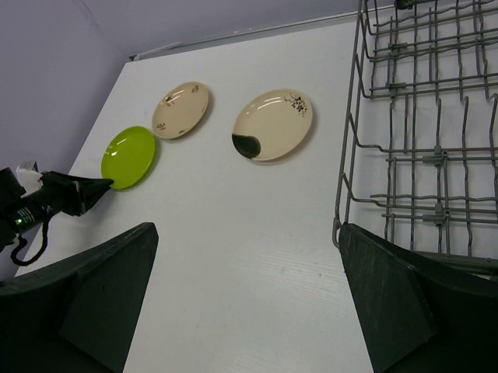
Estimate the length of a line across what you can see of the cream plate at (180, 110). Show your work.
Actual size ≈ 15.0 cm
Edge pixels: (156, 134), (205, 86)
Size in pixels = √((205 − 156)² + (134 − 86)²) = 69 px
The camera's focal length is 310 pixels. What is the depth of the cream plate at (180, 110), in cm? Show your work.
Distance = focal length × actual size ÷ size in pixels = 310 × 15.0 ÷ 69 = 67.4 cm
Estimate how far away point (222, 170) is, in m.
0.558
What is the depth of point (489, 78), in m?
0.412
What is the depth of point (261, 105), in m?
0.576
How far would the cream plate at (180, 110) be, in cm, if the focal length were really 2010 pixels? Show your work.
Distance = focal length × actual size ÷ size in pixels = 2010 × 15.0 ÷ 69 = 437.0 cm
